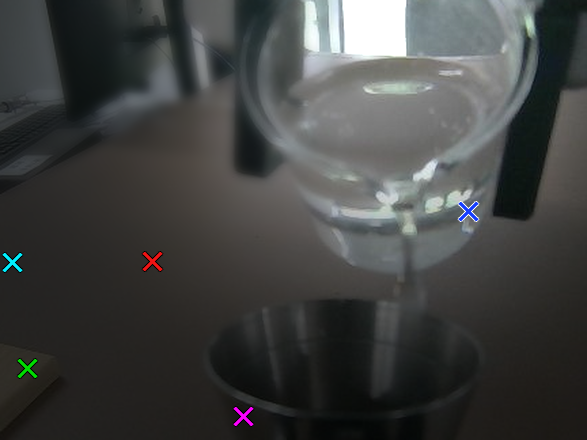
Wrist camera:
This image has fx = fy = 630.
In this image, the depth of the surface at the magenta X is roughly 11.1 cm.
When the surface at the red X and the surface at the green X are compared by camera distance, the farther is the surface at the red X.
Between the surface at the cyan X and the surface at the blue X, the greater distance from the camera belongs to the surface at the cyan X.
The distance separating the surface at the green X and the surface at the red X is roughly 17.4 cm.
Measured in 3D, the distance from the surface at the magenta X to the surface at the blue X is 7.1 cm.
